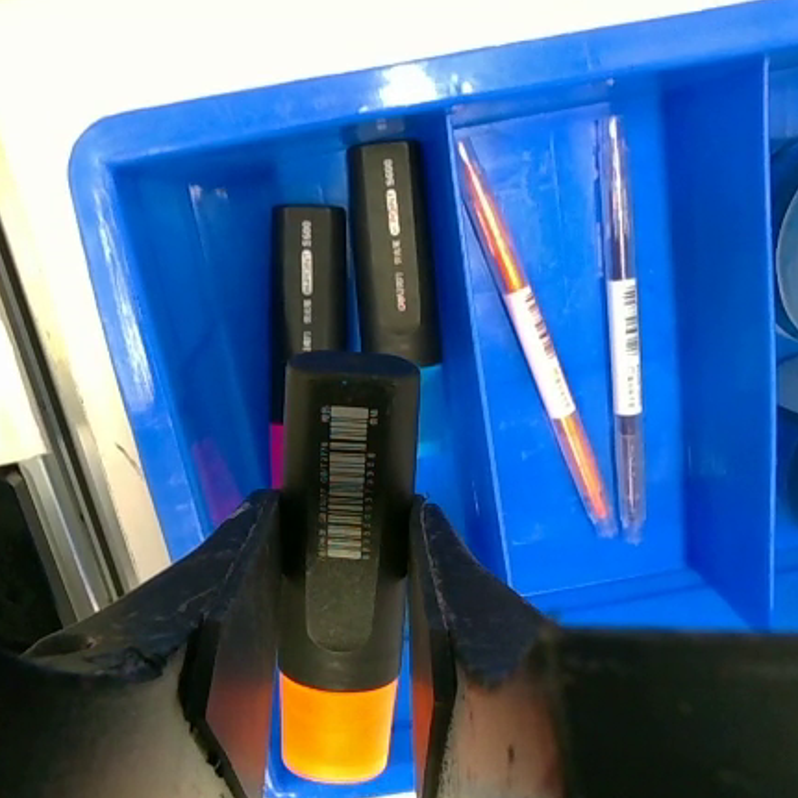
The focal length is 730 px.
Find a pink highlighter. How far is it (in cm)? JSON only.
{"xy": [308, 232], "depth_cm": 23.4}
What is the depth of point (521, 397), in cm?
26.5
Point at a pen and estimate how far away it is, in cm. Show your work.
Location: (526, 315)
Edges: (458, 144), (610, 534)
Size in the image = sqrt((610 - 458)^2 + (534 - 144)^2) = 419 px
Actual size ≈ 15.1 cm
Distance = focal length * actual size / size in the image = 730 * 15.1 / 419 = 26.3 cm
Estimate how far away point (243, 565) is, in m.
0.103
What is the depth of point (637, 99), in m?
0.234
